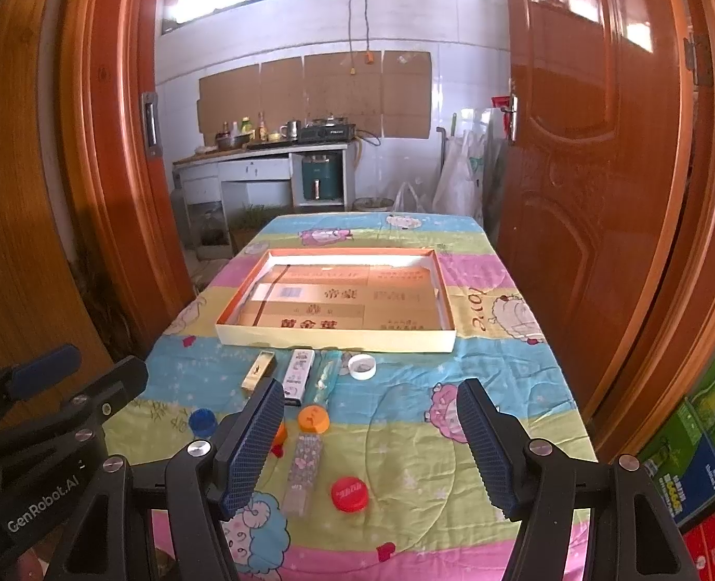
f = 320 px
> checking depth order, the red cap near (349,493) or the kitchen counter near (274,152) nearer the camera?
The red cap
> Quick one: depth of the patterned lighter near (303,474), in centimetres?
22.7 centimetres
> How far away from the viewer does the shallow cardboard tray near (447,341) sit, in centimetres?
36.1 centimetres
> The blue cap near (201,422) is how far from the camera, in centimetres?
27.8 centimetres
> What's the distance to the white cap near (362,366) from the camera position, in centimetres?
35.5 centimetres
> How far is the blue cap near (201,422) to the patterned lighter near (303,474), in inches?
4.9 inches
